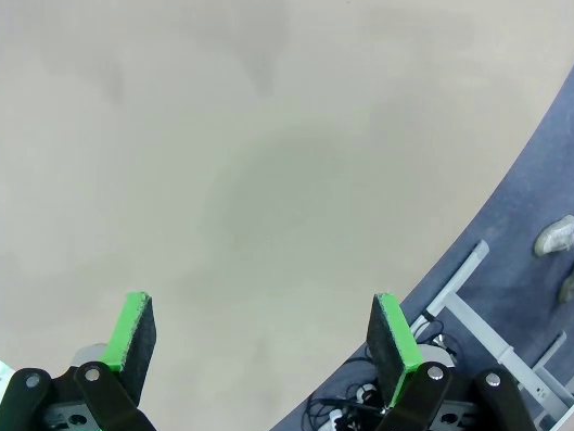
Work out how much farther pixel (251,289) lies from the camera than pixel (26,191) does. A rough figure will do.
6 cm
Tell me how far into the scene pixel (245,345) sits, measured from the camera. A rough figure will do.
31 cm
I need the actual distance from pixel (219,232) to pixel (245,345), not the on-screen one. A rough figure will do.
10 cm
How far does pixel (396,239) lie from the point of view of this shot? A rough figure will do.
30 cm
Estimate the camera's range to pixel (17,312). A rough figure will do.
26 cm
